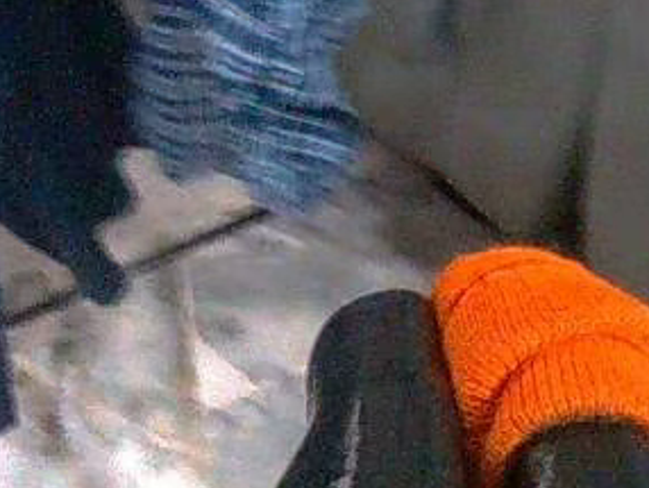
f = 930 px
Prompt: What distance is point <457, 375> from the camera at (millimetres)?
Response: 74mm

Prompt: Distance of point <457, 375> relative to point <280, 271> (millimetres)?
Response: 1115mm

Prompt: Range to point <110, 423> (millimetres)?
Response: 1024mm

Prompt: How far away does point <395, 382> sit from the point where this was shot (millimetres)?
Response: 74mm

Prompt: How much distance separates the camera from point <194, 455> (millimetres)?
Response: 990mm

Prompt: As seen in the photo, which lies farther from the camera: point <450, 405> or point <280, 271>?
Response: point <280, 271>

